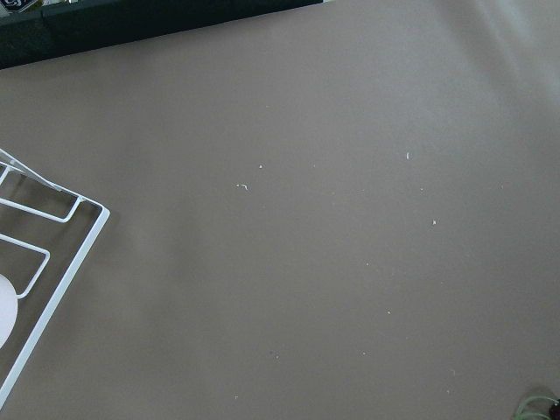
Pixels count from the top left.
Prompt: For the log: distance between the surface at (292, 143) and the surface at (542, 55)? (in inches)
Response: Best guess: 11.7 in.

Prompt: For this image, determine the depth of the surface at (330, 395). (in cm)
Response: Roughly 33.6 cm.

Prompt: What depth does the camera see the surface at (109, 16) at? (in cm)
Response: Approximately 40.4 cm.

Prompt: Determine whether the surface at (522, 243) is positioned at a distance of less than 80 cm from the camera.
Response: Yes.

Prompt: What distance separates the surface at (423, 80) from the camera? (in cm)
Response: It's roughly 43.0 cm from the lens.

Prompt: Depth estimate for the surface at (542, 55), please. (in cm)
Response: I'd estimate 44.5 cm.

